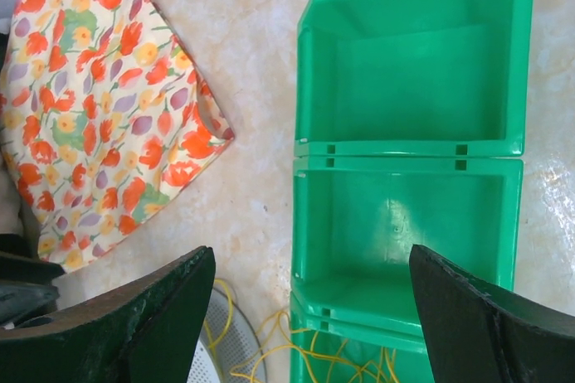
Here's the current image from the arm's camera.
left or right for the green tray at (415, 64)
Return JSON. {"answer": "right"}
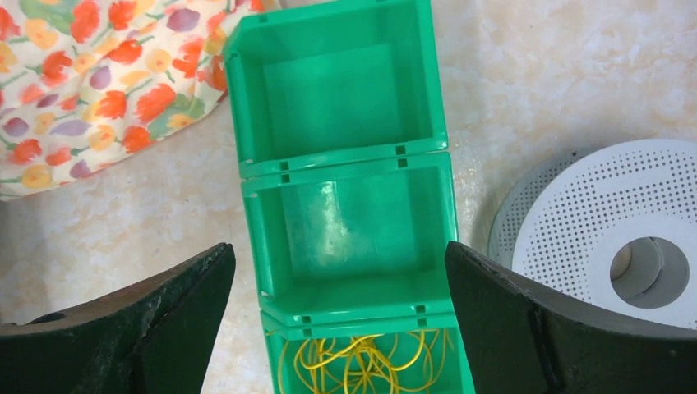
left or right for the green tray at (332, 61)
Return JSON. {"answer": "left"}
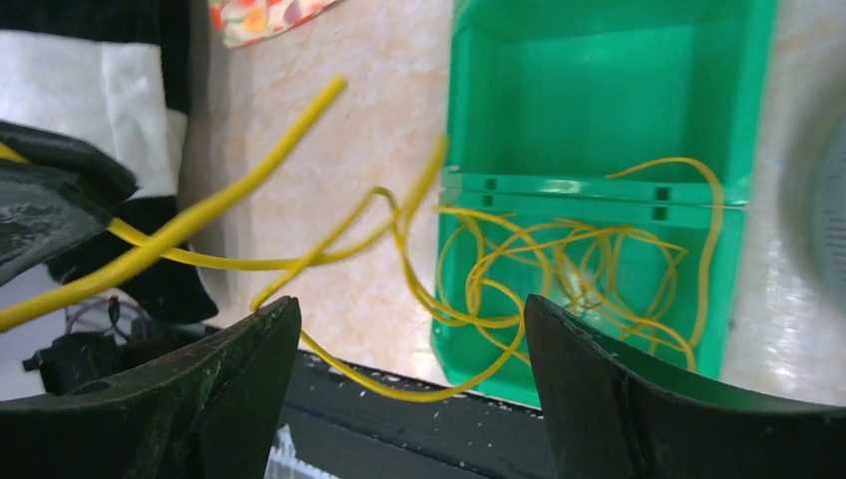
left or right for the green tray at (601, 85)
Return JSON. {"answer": "right"}
